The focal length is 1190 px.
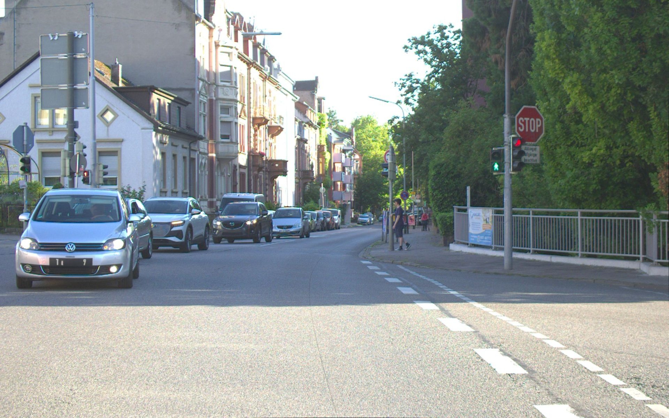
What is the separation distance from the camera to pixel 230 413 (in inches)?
318

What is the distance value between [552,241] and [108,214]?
17.4 metres

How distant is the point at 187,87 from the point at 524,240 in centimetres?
4345

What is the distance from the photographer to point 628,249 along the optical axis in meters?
28.6

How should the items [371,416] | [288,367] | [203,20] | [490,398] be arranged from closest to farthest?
[371,416], [490,398], [288,367], [203,20]

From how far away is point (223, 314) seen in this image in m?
14.5

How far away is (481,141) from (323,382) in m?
35.7

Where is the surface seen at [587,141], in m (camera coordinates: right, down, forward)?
(6.16, -1.51, 28.81)

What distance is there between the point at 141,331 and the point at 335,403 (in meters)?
4.61

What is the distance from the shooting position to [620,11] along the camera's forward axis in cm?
2343

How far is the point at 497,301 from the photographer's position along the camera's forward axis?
17326 millimetres

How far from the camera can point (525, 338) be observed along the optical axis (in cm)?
1217

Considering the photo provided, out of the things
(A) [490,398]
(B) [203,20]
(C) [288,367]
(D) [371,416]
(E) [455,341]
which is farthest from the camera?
(B) [203,20]

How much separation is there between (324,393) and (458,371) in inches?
62.5

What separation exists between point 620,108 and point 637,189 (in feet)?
14.8

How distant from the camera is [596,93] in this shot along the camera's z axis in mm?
25639

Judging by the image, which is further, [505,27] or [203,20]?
[203,20]

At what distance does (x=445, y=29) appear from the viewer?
57.1 meters

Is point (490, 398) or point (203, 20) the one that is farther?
point (203, 20)

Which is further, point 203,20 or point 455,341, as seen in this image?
point 203,20

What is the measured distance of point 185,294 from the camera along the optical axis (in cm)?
1743

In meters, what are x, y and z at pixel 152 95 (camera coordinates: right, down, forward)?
(-9.56, -5.79, 63.41)

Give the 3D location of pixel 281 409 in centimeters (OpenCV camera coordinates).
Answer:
(-35, 141, 827)
